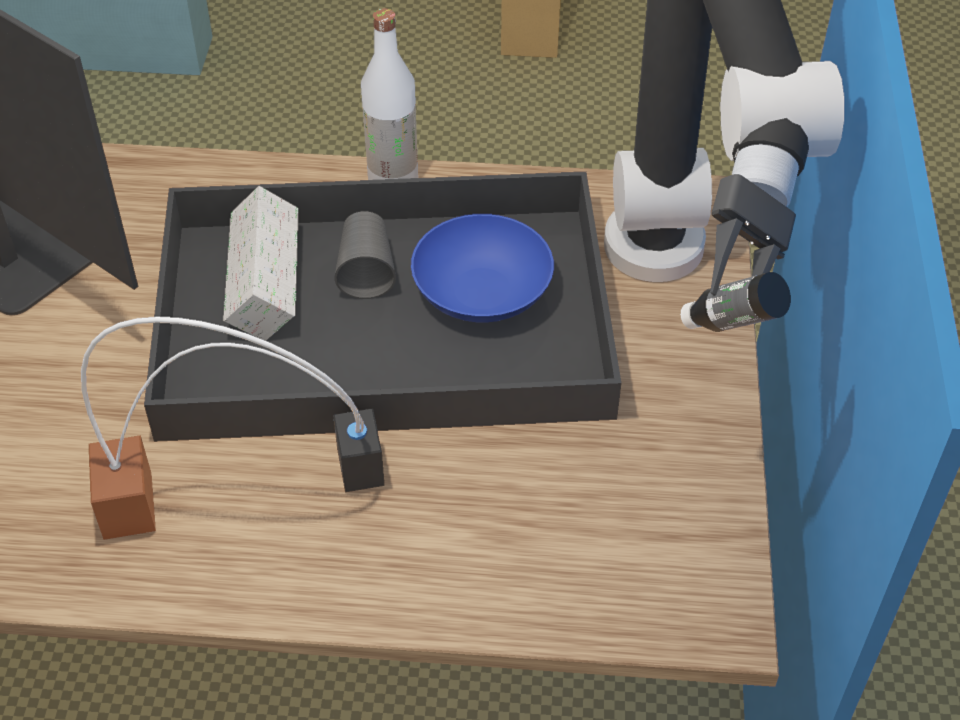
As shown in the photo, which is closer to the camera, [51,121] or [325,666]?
[51,121]

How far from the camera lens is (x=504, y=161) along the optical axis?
3264 mm

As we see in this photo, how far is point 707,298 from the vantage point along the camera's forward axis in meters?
1.596

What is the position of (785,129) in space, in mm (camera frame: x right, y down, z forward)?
(348, -262, 1636)

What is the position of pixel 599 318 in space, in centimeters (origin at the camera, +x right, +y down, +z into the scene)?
(16.2, -5.6, 194.5)

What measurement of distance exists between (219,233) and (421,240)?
31.0 centimetres

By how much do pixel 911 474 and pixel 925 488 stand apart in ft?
0.178

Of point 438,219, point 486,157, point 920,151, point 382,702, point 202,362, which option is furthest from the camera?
point 486,157

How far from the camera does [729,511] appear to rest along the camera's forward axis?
178.3cm

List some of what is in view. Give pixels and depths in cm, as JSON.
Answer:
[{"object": "bowl", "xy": [482, 267], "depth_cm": 204.8}, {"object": "bottle", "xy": [739, 303], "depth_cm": 155.3}]

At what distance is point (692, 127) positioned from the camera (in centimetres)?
188.9

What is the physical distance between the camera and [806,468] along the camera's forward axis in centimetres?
194.9

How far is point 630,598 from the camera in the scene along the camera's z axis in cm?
170.1

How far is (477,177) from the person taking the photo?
2071mm

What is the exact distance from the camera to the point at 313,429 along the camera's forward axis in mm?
1852

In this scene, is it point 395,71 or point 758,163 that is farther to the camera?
point 395,71

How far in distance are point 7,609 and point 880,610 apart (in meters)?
0.991

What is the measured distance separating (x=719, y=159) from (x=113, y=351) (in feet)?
5.707
